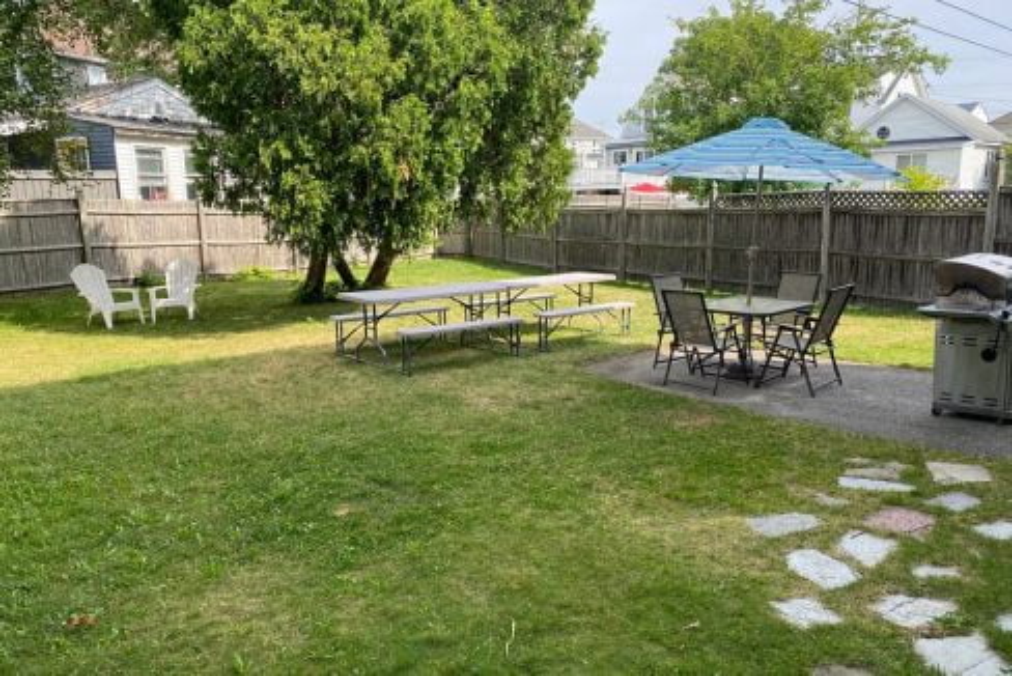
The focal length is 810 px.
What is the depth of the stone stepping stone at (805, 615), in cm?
326.8
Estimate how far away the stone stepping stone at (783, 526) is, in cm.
418.0
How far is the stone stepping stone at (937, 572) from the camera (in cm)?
360.0
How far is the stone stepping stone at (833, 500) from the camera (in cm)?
448.8
